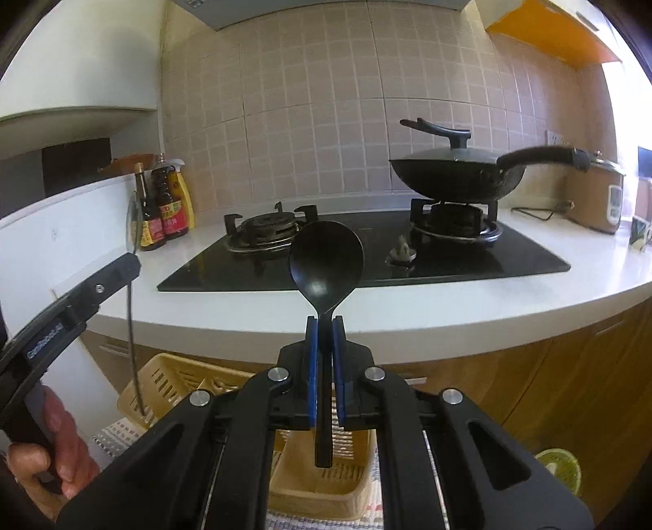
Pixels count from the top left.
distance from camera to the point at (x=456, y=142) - 17.3 in
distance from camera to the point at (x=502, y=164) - 11.6 in
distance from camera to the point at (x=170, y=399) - 6.7 in
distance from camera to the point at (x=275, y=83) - 25.3 in
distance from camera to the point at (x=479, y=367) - 11.0 in
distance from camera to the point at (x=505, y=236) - 17.1 in
